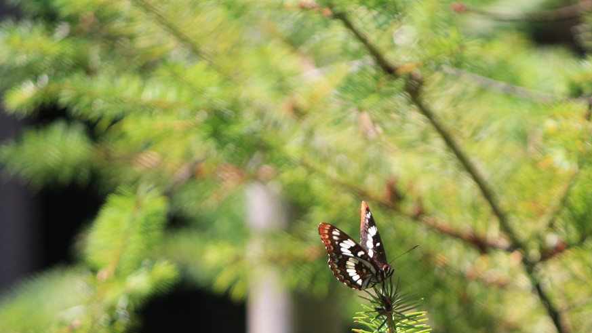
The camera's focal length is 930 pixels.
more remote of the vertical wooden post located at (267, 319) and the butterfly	The vertical wooden post
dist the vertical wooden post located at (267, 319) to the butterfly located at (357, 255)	32.0 cm
